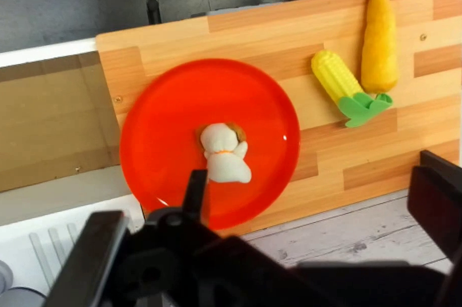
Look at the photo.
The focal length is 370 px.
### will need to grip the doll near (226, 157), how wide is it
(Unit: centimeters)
4.2 centimeters

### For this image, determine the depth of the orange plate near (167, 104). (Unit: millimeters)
371 millimeters

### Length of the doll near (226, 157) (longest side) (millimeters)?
59 millimeters

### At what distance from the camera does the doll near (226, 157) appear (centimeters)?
35.4 centimeters

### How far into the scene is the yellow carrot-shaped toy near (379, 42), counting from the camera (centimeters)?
37.2 centimeters

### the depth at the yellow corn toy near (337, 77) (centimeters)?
36.9 centimeters

